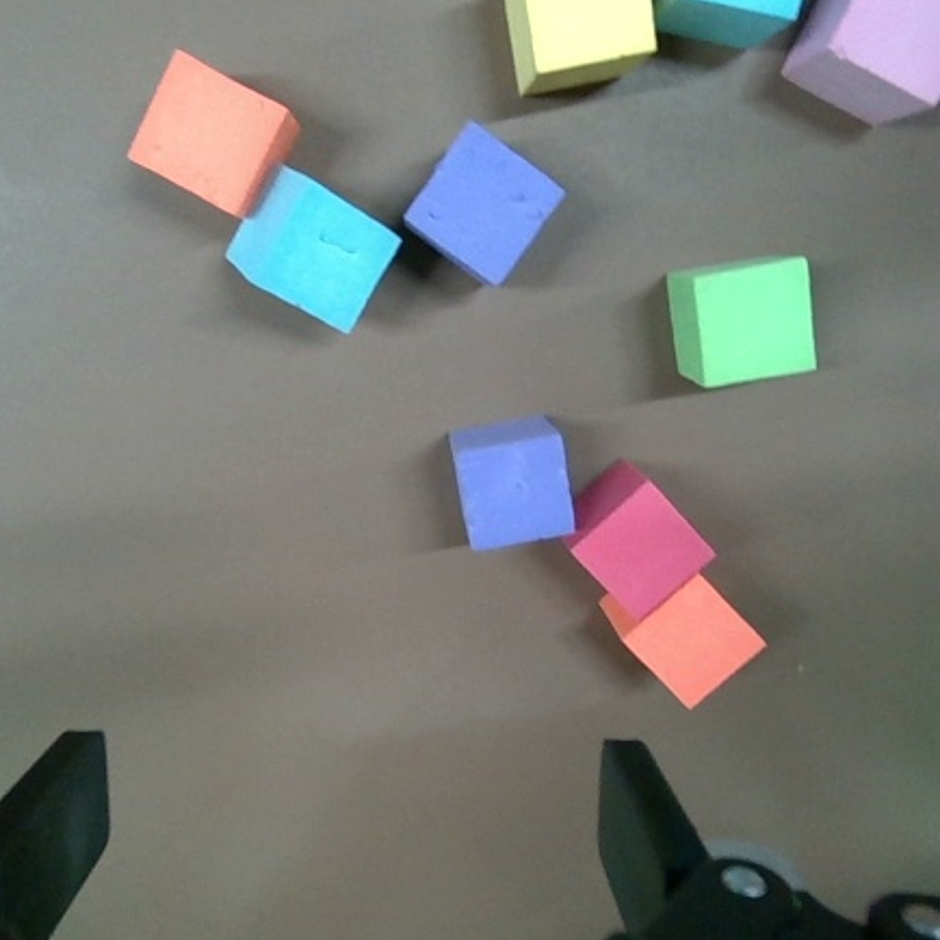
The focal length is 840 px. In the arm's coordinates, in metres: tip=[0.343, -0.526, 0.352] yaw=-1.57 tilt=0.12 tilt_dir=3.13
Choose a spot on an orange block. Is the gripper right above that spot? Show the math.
Orange block: at (211, 135)
Spot straight below the gripper: (391, 447)
Error right in the picture ≈ -0.086 m
Error up in the picture ≈ 0.173 m
Picture right, in the arm's axes = (cos(yaw), sin(yaw)) = (cos(-1.57), sin(-1.57)) = (0.001, -1.000)
Picture up, in the arm's axes = (-sin(yaw), cos(yaw)) = (1.000, 0.001)
Move = error right × picture right + error up × picture up = -0.086 × (0.001, -1.000) + 0.173 × (1.000, 0.001) = (0.173, 0.086) m
Goal = tip + move = (0.343, -0.526) + (0.173, 0.086) = (0.516, -0.440) m
Length of the move = √(0.173² + 0.086²) = 0.193 m
Lined up (within 0.02 m)? 0.193 ≥ 0.02, so no
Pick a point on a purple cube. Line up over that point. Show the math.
Purple cube: at (484, 204)
Spot straight below the gripper: (391, 447)
Error right in the picture ≈ 0.051 m
Error up in the picture ≈ 0.137 m
Picture right, in the arm's axes = (cos(yaw), sin(yaw)) = (cos(-1.57), sin(-1.57)) = (0.001, -1.000)
Picture up, in the arm's axes = (-sin(yaw), cos(yaw)) = (1.000, 0.001)
Move = error right × picture right + error up × picture up = 0.051 × (0.001, -1.000) + 0.137 × (1.000, 0.001) = (0.137, -0.051) m
Goal = tip + move = (0.343, -0.526) + (0.137, -0.051) = (0.480, -0.577) m
Length of the move = √(0.137² + (-0.051)²) = 0.146 m
Lined up to begin with (within 0.02 m)? 0.146 ≥ 0.02, so no
